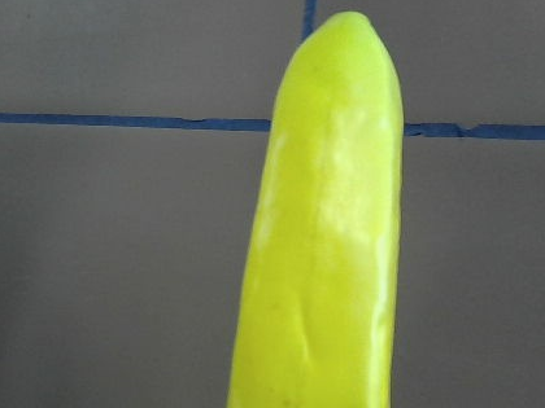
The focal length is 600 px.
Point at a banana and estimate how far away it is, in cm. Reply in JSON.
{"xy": [309, 403], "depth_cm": 12.5}
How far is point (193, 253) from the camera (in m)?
0.515
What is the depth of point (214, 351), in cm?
49.8
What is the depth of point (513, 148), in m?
0.409
